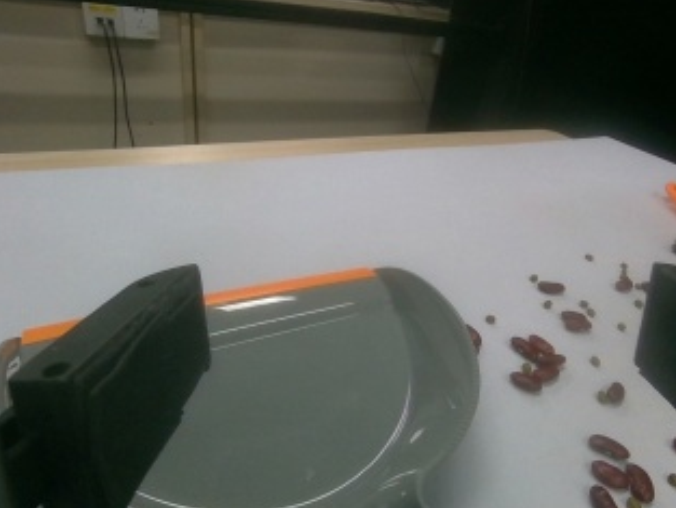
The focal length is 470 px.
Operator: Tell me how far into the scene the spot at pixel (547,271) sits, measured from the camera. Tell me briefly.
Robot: Close to 0.315 m.
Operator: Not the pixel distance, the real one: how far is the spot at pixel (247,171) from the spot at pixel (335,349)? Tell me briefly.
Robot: roughly 0.222 m
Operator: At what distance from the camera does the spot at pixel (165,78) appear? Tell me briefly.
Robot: 1.357 m, roughly.
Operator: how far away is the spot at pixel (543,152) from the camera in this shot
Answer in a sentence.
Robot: It's about 0.557 m away.
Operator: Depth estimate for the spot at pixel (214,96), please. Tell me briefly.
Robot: Roughly 1.458 m from the viewpoint.
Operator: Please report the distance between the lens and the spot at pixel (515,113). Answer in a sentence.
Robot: The camera is 1.440 m from the spot at pixel (515,113).
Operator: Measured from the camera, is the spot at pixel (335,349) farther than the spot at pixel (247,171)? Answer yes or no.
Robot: No
